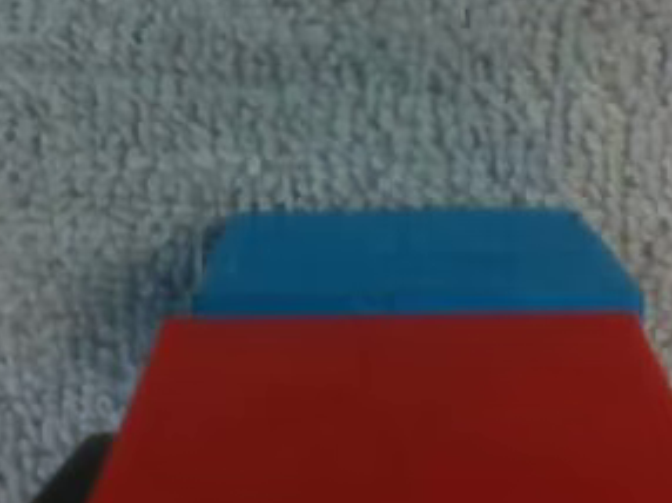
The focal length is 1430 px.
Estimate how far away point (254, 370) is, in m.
0.11
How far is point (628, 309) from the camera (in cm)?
12.4
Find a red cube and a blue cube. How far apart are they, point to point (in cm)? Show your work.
Red cube: at (410, 480), depth ≈ 9.3 cm
Blue cube: at (414, 262), depth ≈ 13.3 cm
Difference across the image ≈ 1.1 cm
Depth difference = 13.3 - 9.3 = 4.0 cm
Total distance = √(difference across the image² + depth difference²) = √(1.1² + 4.0²) = 4.1 cm
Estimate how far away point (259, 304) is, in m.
0.12
